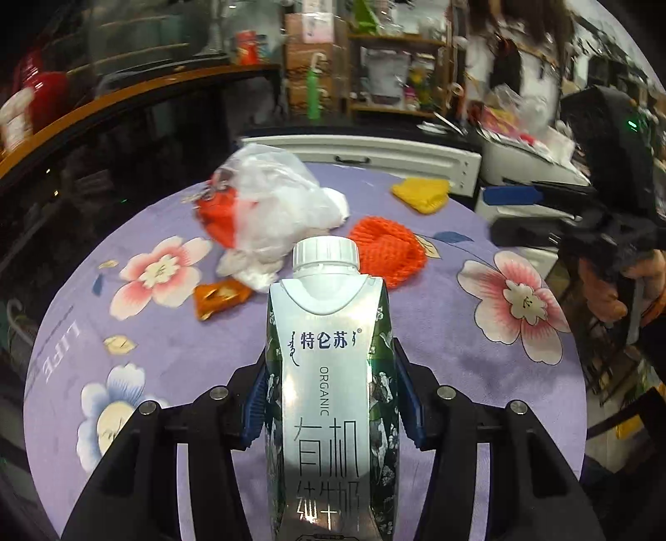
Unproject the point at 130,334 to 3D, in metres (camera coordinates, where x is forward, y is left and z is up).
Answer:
(0.215, 0.227, -0.061)

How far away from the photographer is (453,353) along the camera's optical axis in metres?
0.200

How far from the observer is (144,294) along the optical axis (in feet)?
0.844

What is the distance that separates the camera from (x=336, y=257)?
3.80 inches

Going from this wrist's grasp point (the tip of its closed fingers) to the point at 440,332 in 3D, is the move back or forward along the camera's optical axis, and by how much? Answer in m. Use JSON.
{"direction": "forward", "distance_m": 0.086}

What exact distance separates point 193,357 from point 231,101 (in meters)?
1.393

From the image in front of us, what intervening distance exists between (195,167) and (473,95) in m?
1.491

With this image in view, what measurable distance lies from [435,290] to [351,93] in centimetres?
95.1

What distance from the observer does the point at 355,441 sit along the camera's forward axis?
71mm

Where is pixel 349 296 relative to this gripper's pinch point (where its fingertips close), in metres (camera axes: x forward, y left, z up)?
(-0.040, -0.006, 0.029)

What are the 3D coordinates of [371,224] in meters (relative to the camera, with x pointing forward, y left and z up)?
(0.284, -0.043, 0.063)

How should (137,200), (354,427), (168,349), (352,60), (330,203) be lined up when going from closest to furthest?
(354,427)
(168,349)
(330,203)
(352,60)
(137,200)

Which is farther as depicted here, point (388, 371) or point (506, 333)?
point (506, 333)

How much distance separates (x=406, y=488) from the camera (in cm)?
12.4

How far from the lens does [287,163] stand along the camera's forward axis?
28.9 centimetres

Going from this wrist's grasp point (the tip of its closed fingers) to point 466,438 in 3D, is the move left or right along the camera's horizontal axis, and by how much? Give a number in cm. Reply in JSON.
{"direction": "right", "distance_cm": 3.8}

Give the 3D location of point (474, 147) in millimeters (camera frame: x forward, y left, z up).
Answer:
(611, -425, 399)

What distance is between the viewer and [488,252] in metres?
0.295

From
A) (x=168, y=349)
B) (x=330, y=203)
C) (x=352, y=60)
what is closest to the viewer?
(x=168, y=349)

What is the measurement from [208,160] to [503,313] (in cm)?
149.3

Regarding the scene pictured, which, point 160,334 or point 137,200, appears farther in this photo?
point 137,200

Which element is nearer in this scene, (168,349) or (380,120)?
(168,349)

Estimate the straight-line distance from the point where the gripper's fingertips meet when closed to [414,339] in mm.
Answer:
110

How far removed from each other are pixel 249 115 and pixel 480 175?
1141 millimetres

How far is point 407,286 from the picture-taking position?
258 mm

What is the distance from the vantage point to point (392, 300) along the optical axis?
24.5 cm

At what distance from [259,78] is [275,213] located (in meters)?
1.184
